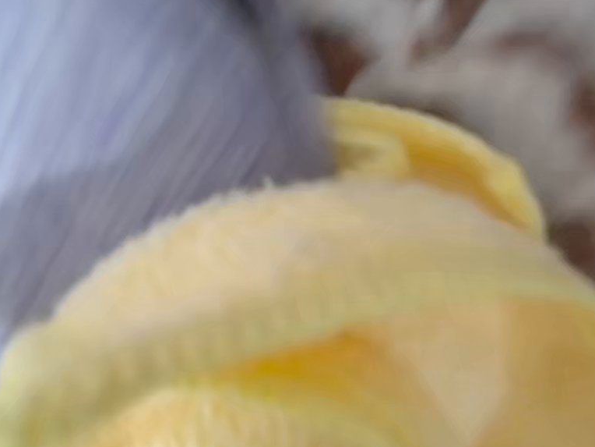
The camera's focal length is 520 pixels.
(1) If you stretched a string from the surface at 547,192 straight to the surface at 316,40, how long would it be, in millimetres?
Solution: Approx. 35 millimetres
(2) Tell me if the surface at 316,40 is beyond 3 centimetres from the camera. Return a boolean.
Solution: True
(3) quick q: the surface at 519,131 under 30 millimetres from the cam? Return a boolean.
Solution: False
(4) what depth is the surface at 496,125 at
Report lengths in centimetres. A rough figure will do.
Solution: Approx. 7 centimetres
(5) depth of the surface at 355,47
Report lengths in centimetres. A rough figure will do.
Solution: Approx. 7 centimetres
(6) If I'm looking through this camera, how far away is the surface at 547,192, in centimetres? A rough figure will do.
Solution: Approx. 7 centimetres
